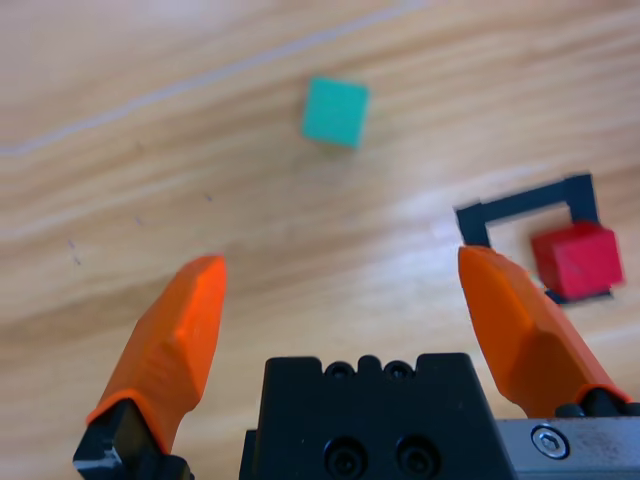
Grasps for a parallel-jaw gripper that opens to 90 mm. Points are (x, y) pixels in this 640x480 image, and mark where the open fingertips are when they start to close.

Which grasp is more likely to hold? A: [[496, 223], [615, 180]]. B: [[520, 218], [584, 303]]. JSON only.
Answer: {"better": "B", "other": "misses"}

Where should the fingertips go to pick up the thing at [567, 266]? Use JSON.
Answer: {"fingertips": [[524, 221], [598, 295]]}

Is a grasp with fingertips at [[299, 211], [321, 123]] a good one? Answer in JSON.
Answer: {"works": false, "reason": "finger_hits_object"}

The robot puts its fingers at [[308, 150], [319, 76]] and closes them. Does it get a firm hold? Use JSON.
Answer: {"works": true}

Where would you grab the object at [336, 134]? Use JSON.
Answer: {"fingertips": [[296, 109], [378, 125]]}

